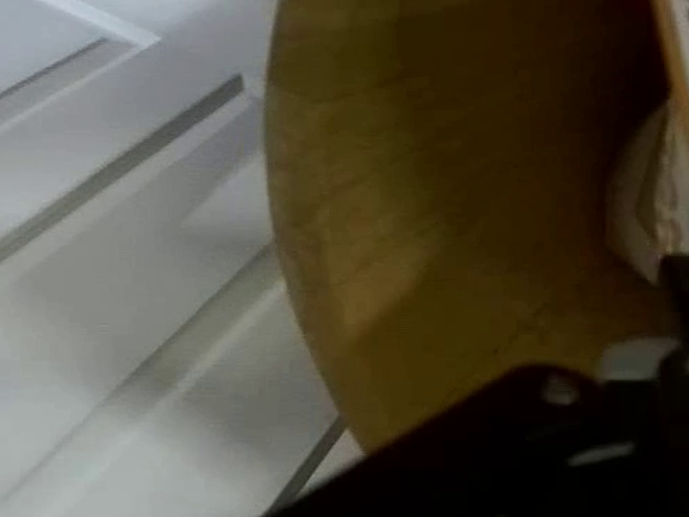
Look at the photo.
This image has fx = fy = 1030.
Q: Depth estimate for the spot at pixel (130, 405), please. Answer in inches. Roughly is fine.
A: 32 inches
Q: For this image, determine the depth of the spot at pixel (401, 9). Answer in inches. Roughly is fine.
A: 9 inches
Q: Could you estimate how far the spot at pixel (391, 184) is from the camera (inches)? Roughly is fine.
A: 10 inches
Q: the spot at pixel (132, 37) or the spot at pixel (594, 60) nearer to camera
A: The spot at pixel (594, 60)
